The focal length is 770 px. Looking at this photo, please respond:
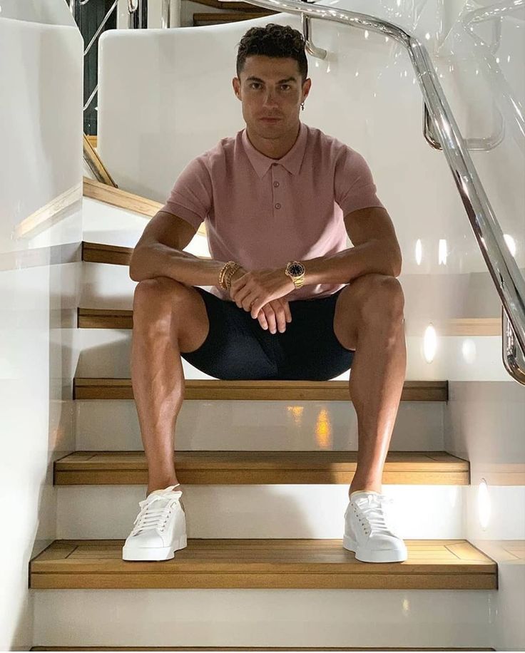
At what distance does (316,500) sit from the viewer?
175 cm

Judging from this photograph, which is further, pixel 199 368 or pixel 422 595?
pixel 199 368

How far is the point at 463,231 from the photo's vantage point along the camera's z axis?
1889 millimetres

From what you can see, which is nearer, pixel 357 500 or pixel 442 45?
pixel 357 500

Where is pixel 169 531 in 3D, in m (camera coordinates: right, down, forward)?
(-0.19, 0.41, 1.56)

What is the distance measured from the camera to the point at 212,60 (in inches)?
128

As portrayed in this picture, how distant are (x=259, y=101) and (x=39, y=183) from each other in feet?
2.11

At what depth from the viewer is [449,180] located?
78.2 inches

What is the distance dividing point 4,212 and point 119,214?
1.30 metres

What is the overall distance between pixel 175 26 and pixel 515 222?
3287 mm

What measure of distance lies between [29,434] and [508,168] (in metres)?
1.08

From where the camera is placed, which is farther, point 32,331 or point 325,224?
point 325,224

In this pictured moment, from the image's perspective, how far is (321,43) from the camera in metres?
2.86

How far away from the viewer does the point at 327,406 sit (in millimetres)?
2004

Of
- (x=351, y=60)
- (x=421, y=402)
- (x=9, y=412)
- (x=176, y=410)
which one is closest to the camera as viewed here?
(x=9, y=412)

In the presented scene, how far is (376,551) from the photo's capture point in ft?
5.00

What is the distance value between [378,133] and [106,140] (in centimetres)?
130

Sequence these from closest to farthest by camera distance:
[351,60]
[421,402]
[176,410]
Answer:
1. [176,410]
2. [421,402]
3. [351,60]

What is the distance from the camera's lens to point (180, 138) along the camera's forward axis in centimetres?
325

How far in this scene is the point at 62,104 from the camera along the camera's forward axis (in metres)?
2.04

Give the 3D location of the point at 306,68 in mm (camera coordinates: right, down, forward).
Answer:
(119, -703, 2107)

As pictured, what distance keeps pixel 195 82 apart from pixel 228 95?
0.16 meters

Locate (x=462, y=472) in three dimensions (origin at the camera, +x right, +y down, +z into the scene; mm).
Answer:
(457, 335, 1769)
